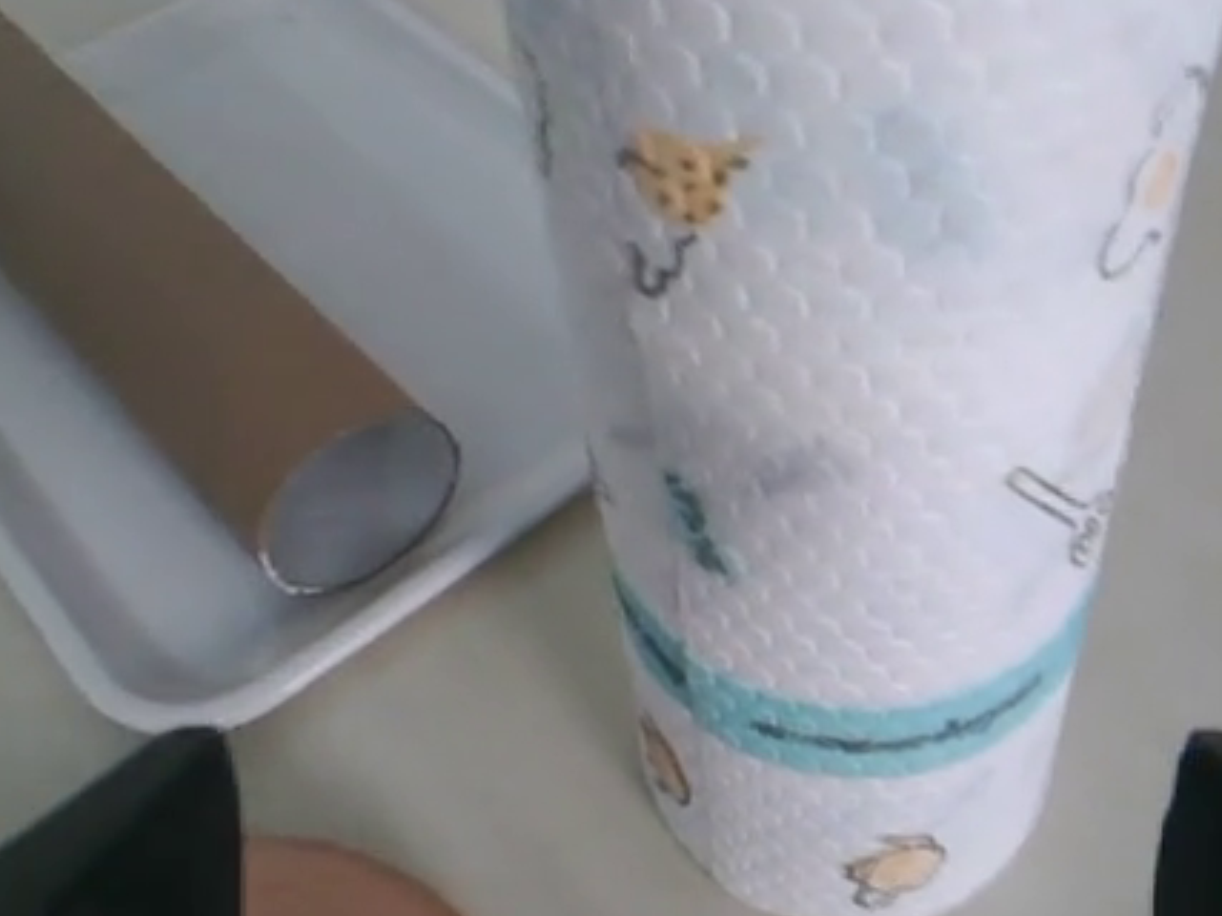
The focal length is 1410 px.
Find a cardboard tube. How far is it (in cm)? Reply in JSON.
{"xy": [330, 470], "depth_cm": 30.9}
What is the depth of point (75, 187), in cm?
36.3
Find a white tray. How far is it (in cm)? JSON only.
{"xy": [330, 124], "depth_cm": 45.2}
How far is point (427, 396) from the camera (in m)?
0.370
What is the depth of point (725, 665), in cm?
21.3
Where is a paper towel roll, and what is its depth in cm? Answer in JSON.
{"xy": [865, 81], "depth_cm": 13.3}
